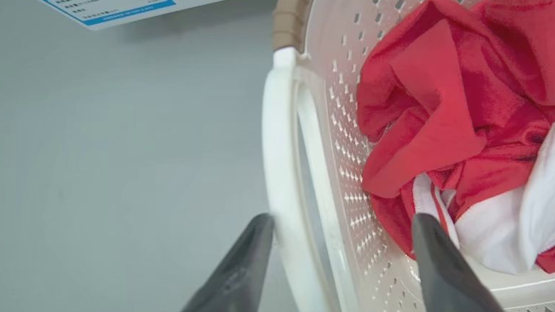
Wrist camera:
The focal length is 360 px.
please estimate depth for point column 367, row 134
A. 4.9 cm B. 22.6 cm C. 10.5 cm D. 48.8 cm
Answer:
B.
Depth reading at point column 237, row 3?
A. 50.1 cm B. 31.1 cm
Answer:
B.
What is the true 3D distance from point column 157, row 80 to point column 367, row 134?
A. 65.6 cm B. 43.0 cm C. 28.3 cm D. 18.6 cm
Answer:
D.
How far is point column 371, row 175 from where the picture was taken?
A. 20.2 cm B. 28.5 cm
Answer:
A.
Straight-line distance, point column 371, row 175 to point column 381, row 271?
A. 8.4 cm B. 5.6 cm
Answer:
B.
Along the viewing direction, how far away is point column 381, row 271?
A. 8.8 cm B. 18.9 cm
Answer:
B.
How far does the camera sit from point column 392, row 110?
A. 21.3 cm B. 37.5 cm
Answer:
A.
